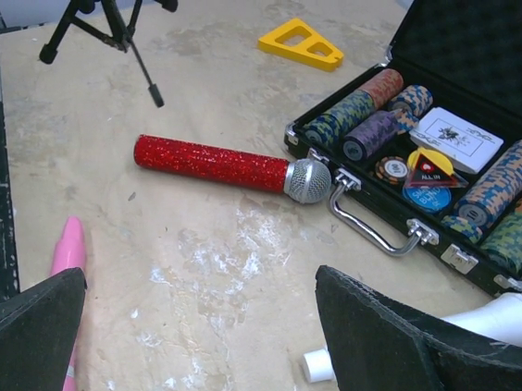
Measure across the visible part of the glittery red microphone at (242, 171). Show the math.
Real size ≈ 23.0 cm
Opposite edges: (134, 155), (329, 184)
Size in the image = √((329 − 134)² + (184 − 155)²) = 197 px
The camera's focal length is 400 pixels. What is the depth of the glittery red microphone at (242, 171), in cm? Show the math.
Depth = focal length × real size / size in the image = 400 × 23.0 / 197 = 46.7 cm
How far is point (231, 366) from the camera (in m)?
0.371
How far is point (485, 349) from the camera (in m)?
0.076
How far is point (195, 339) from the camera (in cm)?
38.6
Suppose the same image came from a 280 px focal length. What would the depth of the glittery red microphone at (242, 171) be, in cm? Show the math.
Depth = focal length × real size / size in the image = 280 × 23.0 / 197 = 32.7 cm
